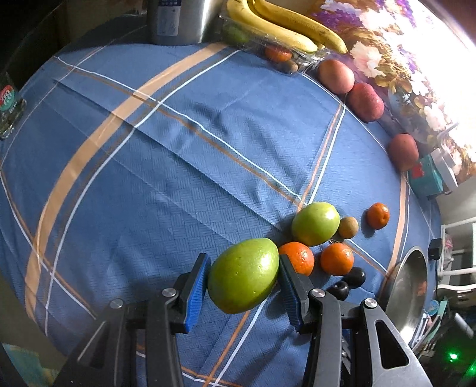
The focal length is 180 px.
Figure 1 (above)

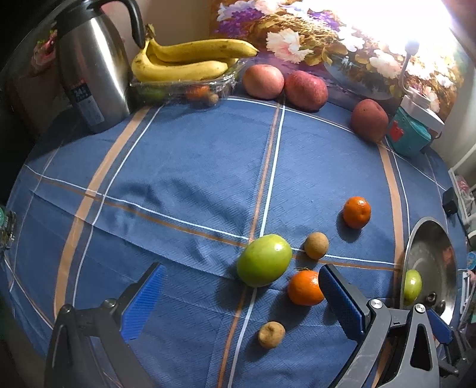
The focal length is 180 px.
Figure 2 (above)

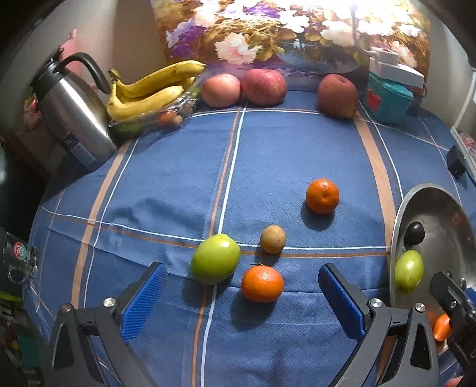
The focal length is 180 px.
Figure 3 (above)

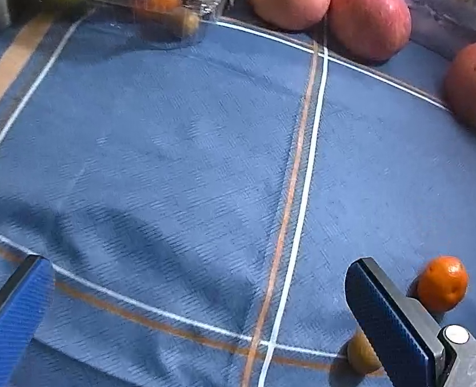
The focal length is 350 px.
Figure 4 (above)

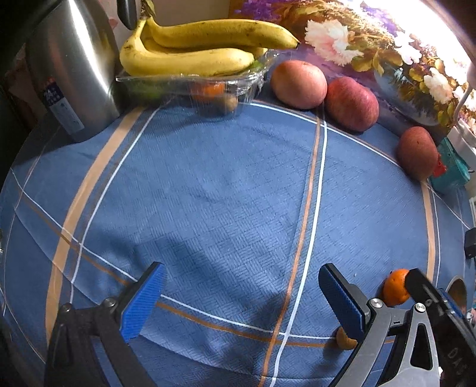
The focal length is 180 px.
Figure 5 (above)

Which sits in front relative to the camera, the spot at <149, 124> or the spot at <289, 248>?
the spot at <289, 248>
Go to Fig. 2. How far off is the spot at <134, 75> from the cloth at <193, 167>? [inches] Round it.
about 9 inches
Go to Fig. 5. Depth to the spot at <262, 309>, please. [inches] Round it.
about 5 inches
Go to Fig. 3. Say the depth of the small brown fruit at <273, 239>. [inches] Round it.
about 6 inches
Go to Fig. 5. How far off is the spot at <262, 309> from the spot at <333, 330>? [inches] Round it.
about 3 inches
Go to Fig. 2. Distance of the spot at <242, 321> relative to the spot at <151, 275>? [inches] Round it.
about 4 inches
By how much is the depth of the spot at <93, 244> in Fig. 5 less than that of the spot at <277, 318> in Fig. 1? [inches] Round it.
1 inch
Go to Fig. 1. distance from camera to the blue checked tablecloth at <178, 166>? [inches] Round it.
about 6 inches
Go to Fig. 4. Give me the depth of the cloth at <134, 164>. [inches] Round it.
about 8 inches
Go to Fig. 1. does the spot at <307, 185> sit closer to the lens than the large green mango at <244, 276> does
no
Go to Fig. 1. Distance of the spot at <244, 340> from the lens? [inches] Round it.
about 6 inches
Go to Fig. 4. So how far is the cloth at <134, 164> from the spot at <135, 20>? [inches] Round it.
about 5 inches
